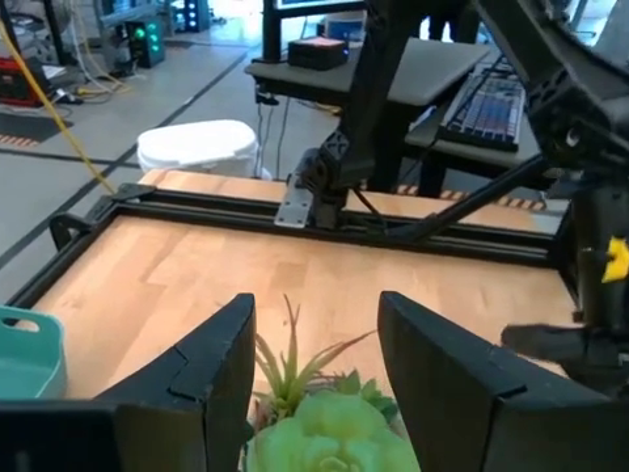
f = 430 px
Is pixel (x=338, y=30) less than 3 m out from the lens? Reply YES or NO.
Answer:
YES
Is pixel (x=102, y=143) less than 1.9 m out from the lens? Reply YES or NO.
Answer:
NO
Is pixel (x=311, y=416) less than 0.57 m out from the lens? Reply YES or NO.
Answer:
YES
